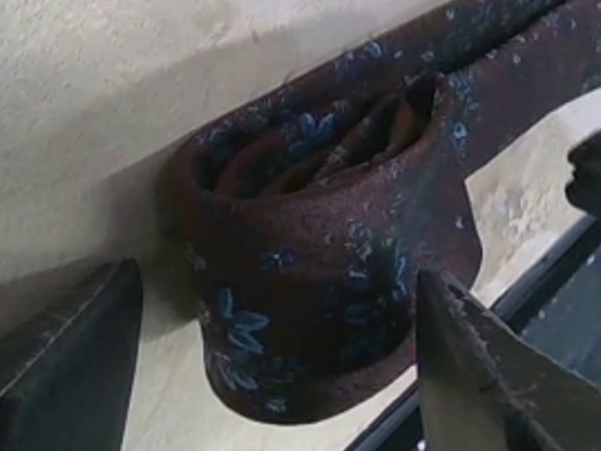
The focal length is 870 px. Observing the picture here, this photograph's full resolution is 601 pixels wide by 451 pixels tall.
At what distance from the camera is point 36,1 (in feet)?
0.40

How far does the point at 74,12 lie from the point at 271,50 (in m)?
0.05

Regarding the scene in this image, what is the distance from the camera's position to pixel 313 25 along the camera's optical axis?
174 mm

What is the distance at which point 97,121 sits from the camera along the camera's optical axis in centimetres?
13.8

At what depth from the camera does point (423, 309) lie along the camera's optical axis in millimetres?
125

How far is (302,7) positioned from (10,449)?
0.362 ft

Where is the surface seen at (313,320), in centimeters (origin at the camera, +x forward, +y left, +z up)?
(14.3, -0.2, -1.5)

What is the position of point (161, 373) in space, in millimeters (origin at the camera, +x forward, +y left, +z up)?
(176, 27, -29)

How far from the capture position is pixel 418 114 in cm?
16.4

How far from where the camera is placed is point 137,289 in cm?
14.1

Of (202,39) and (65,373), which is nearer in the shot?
(65,373)

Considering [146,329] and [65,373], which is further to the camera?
[146,329]

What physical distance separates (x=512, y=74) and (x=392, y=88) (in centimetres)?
7.2

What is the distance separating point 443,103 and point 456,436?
0.08 meters

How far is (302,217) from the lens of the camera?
136 millimetres

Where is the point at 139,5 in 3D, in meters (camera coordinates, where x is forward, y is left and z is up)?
(0.136, 0.025, 0.035)

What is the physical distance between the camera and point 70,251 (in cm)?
14.4

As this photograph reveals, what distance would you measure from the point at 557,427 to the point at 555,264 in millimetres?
312

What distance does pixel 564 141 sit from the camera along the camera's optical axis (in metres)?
0.33
